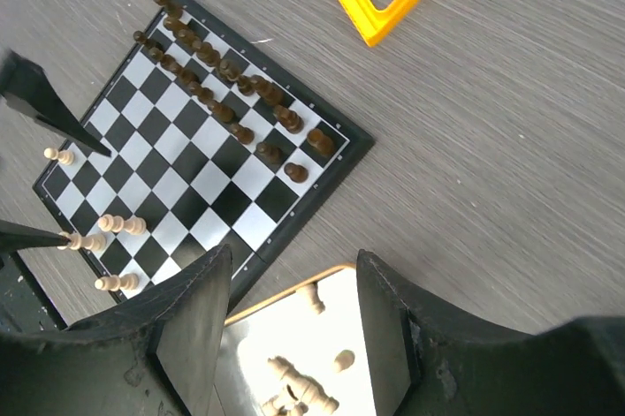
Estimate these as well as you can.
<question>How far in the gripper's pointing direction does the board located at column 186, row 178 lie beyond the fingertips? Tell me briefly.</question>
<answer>About 18.2 cm.</answer>
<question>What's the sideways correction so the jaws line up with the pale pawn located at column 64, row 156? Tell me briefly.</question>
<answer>It's 25.8 cm to the left.</answer>
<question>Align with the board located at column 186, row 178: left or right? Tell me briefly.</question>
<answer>Left, that's it.</answer>
